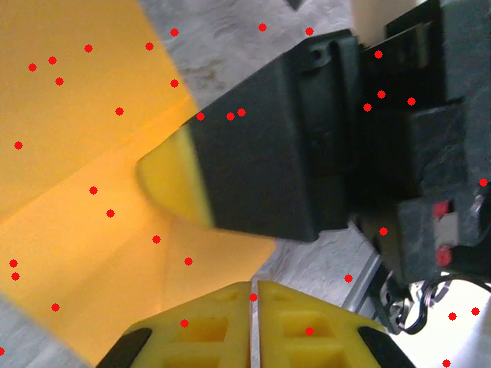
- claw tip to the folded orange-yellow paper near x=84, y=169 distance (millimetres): 76
